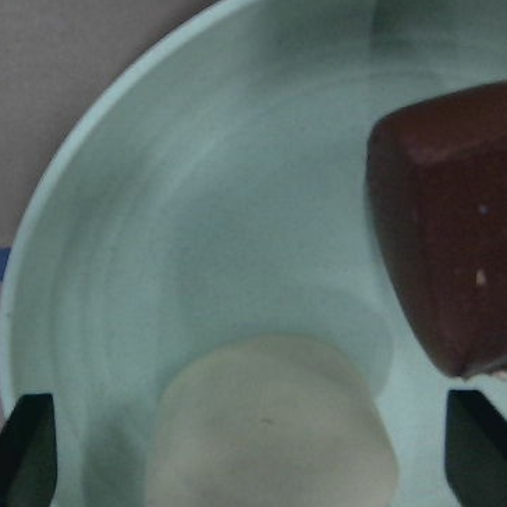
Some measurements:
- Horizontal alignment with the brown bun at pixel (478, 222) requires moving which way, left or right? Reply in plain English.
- To line up with the brown bun at pixel (478, 222), the gripper must shift right.
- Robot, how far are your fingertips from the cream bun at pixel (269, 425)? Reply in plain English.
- The separation between the fingertips and the cream bun at pixel (269, 425) measures 1.6 cm.
